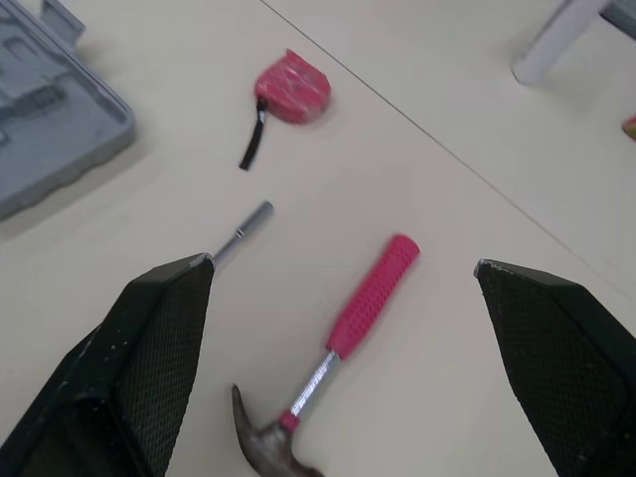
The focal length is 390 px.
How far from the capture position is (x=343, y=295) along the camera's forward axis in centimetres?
26.7

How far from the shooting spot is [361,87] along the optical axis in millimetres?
359

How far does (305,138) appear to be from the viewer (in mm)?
317

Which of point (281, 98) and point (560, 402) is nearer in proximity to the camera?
point (560, 402)

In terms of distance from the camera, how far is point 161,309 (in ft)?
0.225

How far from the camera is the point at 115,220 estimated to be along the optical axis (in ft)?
0.813

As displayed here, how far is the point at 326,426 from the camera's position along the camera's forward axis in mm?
227

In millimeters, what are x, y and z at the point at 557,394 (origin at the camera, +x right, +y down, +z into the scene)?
(44, 27, 70)

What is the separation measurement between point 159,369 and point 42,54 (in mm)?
314

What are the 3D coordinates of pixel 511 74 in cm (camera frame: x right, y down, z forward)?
(21.8, -19.2, 43.1)

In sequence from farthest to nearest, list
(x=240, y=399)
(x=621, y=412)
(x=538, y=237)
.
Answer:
(x=538, y=237), (x=240, y=399), (x=621, y=412)

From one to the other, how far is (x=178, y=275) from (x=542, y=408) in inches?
3.00

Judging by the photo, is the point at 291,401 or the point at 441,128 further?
the point at 441,128

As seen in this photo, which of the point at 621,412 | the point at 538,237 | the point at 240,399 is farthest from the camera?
the point at 538,237

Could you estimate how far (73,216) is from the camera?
242mm

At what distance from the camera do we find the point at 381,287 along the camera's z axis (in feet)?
0.853

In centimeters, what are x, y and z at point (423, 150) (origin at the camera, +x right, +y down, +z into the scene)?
(9.5, -8.4, 34.5)

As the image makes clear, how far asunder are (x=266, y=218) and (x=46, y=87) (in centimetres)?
17.8

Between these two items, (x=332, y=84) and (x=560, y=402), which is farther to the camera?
(x=332, y=84)

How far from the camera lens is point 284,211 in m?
0.284

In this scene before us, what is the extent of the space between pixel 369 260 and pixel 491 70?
294 millimetres

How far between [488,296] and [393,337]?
169 millimetres

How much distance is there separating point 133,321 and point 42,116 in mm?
271
